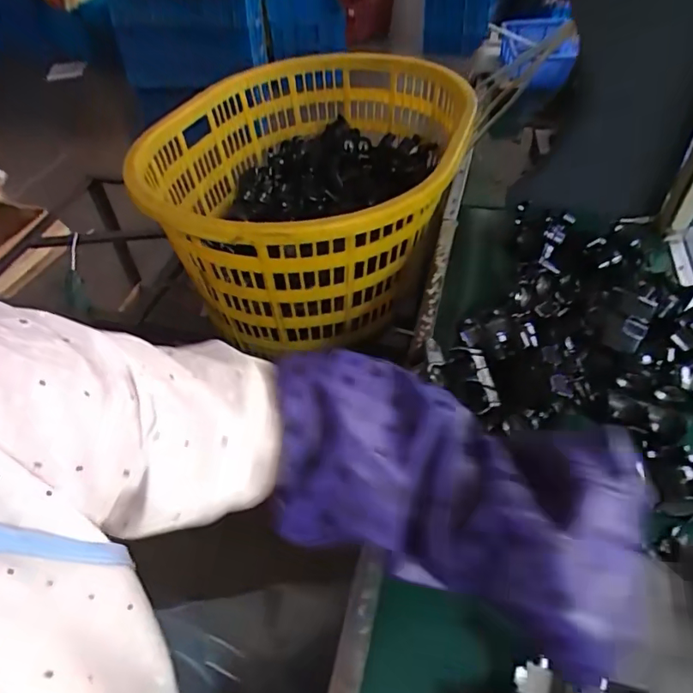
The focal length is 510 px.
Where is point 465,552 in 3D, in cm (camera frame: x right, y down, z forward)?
(5.5, 9.5, 23.4)

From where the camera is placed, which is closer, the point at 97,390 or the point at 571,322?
the point at 97,390

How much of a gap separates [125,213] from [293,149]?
2.037 ft

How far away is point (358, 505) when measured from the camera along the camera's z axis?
257 millimetres

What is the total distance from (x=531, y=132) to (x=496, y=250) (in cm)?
35.3

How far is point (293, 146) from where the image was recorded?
3.496 feet

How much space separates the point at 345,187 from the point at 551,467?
862mm

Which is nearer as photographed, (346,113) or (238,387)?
(238,387)

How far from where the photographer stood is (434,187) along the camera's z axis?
650mm

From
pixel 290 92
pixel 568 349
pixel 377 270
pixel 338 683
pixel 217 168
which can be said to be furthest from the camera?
pixel 290 92

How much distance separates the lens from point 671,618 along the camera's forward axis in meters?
0.219

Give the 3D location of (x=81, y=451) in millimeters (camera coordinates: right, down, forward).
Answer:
(-114, 45, 219)

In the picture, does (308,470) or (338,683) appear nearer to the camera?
(308,470)

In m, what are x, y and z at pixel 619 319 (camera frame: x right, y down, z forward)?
(0.260, -0.026, 0.485)

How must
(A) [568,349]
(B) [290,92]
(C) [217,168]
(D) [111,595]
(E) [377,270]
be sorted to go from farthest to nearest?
(B) [290,92] → (C) [217,168] → (E) [377,270] → (A) [568,349] → (D) [111,595]

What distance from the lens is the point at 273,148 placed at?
1071 millimetres

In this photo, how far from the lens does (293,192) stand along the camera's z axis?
41.36 inches

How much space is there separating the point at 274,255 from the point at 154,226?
2.815 ft

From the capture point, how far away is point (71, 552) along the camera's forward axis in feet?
0.703

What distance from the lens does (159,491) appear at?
238 mm

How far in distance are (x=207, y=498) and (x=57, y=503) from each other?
64 millimetres

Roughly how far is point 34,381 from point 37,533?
61 millimetres

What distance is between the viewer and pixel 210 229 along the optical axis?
0.601 m
